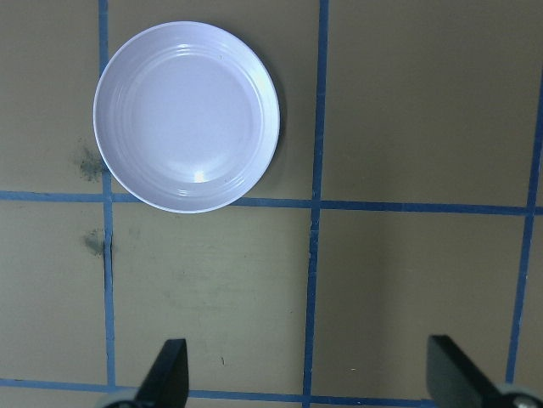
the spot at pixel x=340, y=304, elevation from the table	0.0cm
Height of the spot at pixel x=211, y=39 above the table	1.6cm
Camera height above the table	44.2cm
